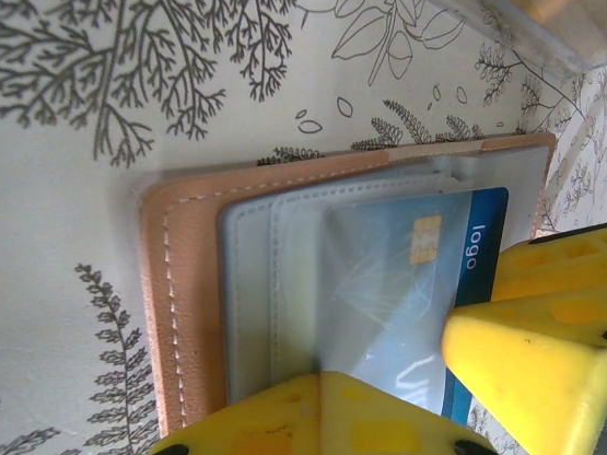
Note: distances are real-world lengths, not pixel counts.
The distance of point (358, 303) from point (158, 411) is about five centimetres.
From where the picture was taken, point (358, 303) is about nine centimetres away.
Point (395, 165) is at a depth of ten centimetres.
